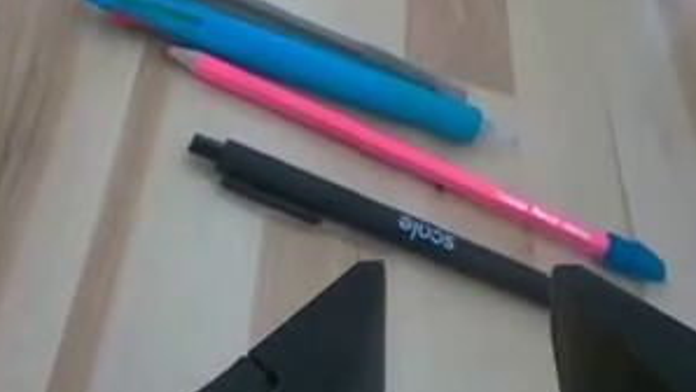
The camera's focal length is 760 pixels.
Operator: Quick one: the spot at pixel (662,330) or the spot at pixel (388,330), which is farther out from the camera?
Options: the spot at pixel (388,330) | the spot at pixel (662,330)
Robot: the spot at pixel (388,330)
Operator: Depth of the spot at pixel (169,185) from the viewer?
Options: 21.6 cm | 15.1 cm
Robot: 21.6 cm
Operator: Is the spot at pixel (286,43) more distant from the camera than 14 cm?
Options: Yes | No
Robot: Yes
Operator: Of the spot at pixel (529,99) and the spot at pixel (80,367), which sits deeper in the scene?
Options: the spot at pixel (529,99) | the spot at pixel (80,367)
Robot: the spot at pixel (529,99)
